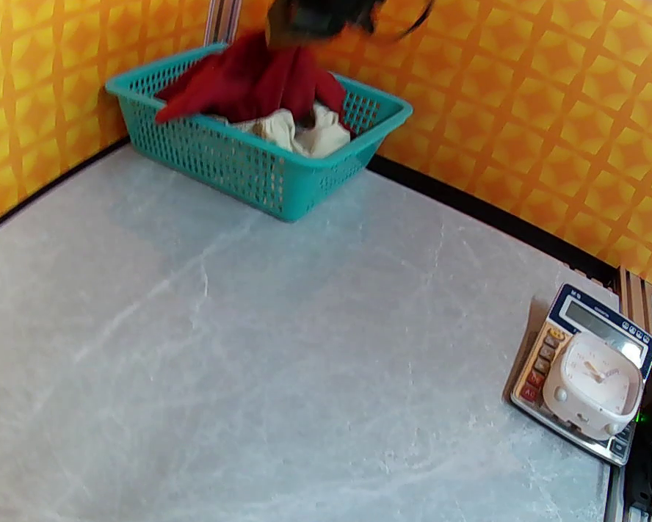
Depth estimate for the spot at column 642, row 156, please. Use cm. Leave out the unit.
54.4
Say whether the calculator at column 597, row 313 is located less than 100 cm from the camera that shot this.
yep
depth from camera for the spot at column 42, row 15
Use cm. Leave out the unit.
42.3
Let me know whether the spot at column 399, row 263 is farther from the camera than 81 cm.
nope
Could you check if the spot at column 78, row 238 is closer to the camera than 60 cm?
yep
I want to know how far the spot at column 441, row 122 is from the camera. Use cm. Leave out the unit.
67.1
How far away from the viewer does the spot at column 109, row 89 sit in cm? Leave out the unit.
55.3
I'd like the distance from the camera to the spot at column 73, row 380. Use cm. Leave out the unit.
35.3
